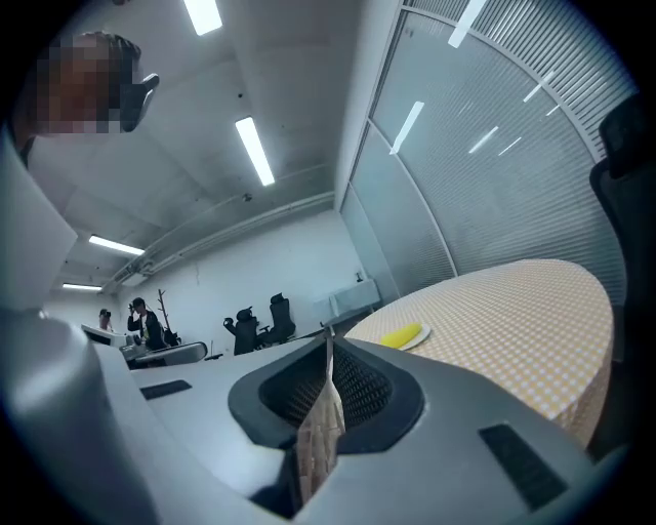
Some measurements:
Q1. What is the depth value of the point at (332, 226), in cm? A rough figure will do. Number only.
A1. 344

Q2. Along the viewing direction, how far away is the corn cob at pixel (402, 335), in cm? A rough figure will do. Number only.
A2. 44

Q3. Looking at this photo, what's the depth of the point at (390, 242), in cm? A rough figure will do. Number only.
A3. 187

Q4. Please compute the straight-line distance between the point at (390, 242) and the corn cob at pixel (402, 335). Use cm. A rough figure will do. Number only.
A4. 160

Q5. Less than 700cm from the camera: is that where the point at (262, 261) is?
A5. yes

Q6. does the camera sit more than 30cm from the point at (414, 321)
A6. yes

